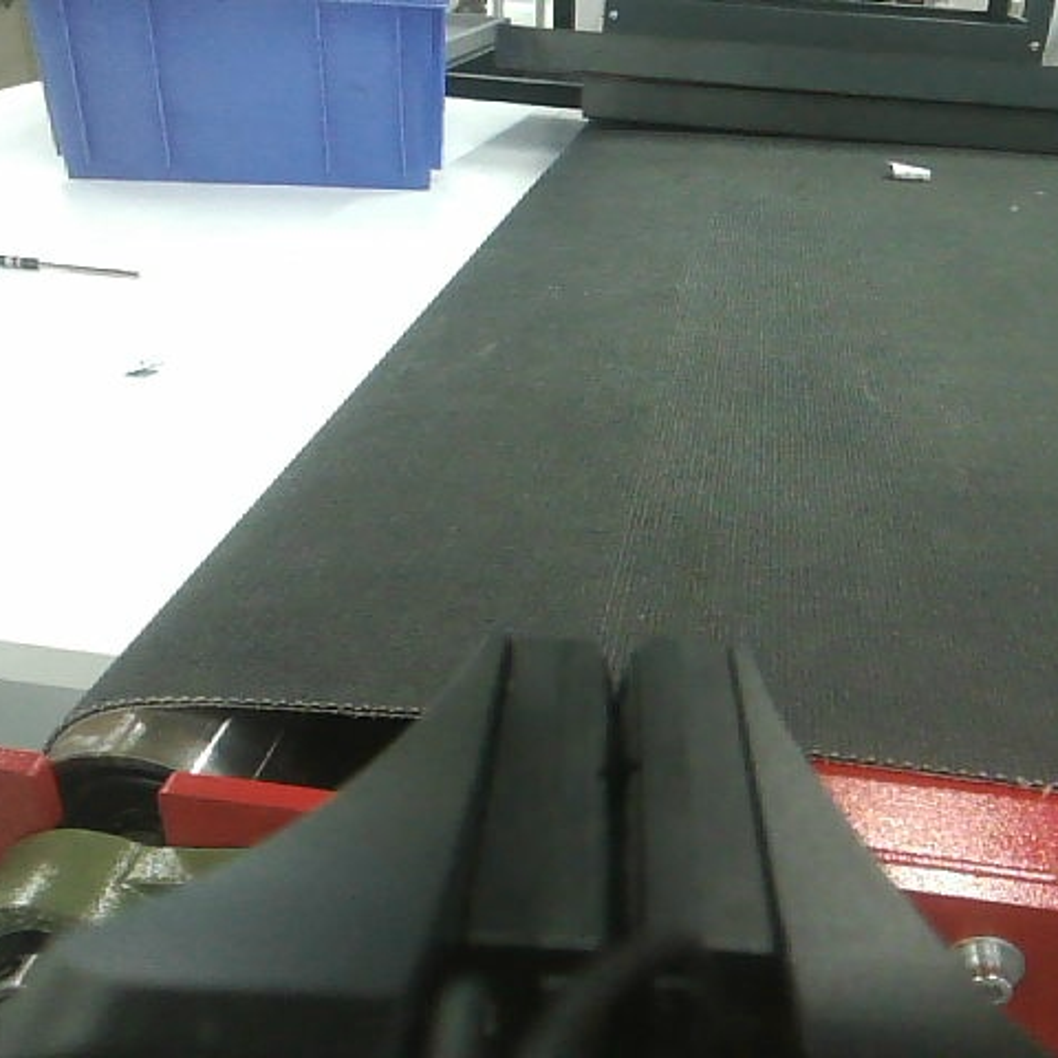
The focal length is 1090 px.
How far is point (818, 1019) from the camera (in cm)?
6.2
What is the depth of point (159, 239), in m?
0.776
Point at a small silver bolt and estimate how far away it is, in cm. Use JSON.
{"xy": [995, 959], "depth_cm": 25.7}
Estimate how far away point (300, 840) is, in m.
0.078
